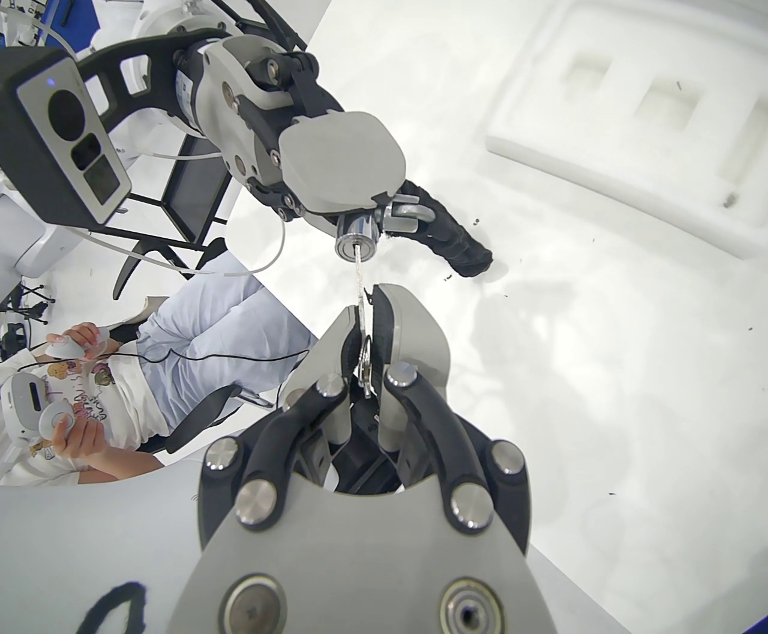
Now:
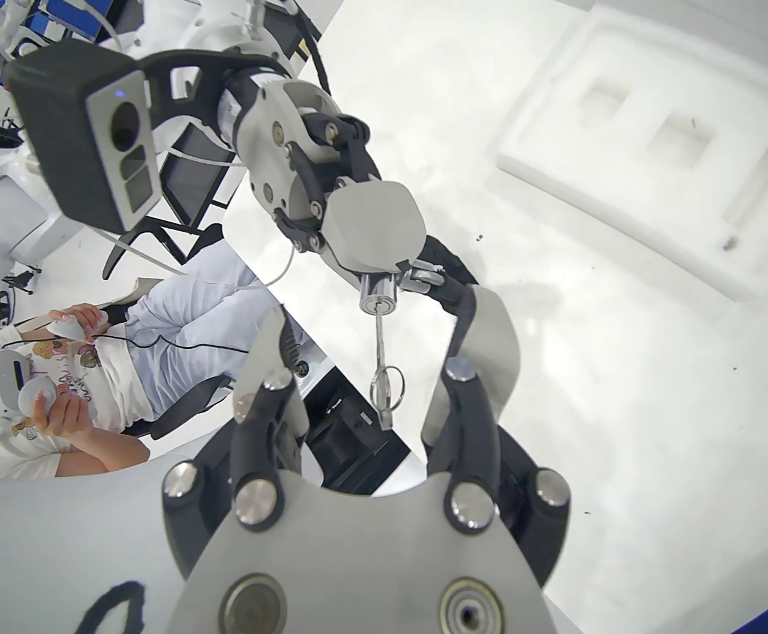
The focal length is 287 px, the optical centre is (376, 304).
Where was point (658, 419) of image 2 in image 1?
[676, 389]
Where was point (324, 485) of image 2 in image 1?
[339, 489]
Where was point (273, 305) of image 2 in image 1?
[281, 312]
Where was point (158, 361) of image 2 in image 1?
[169, 375]
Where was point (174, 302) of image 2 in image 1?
[182, 316]
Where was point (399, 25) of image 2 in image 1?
[381, 25]
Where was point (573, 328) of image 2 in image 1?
[578, 303]
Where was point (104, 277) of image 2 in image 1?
[114, 297]
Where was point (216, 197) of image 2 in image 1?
[218, 213]
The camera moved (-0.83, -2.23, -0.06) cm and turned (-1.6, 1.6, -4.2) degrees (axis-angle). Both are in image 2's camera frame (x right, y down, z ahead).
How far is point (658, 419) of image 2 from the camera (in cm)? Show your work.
In image 1: (676, 389)
Lens distortion: too large to triangulate
Depth by eye ≈ 29.3 cm
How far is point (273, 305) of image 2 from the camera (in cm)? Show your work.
In image 1: (281, 312)
Lens distortion: small
Corrected for the turn = (281, 312) rotated by (1.6, -1.6, 4.2) degrees = (272, 297)
Shift in y = 297 − 305 = -8 px, too small to triangulate
Depth by eye ≈ 68.1 cm
